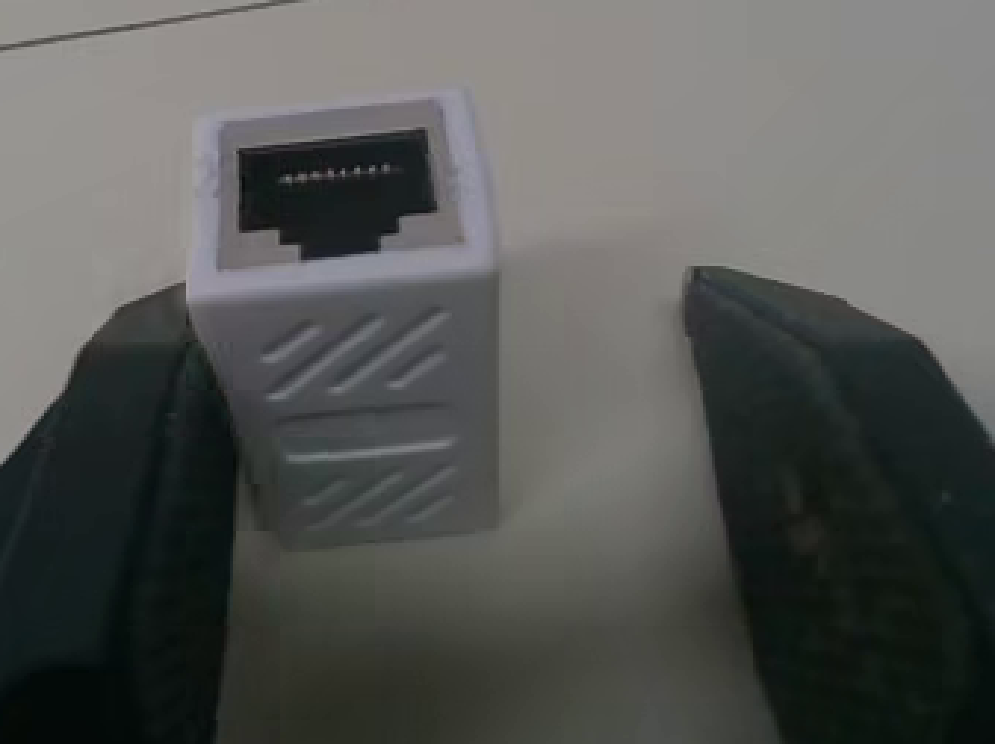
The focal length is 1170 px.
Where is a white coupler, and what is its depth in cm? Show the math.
Pixel: (338, 320)
Edge pixels: (197, 339), (497, 309)
Span in the image = √((497 − 197)² + (339 − 309)²) = 301 px
True span ≈ 2.0 cm
Depth = focal length × true span / span in the image = 1170 × 2.0 / 301 = 7.8 cm
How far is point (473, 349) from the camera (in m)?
0.082
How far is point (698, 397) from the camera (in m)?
0.097
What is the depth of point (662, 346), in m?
0.100
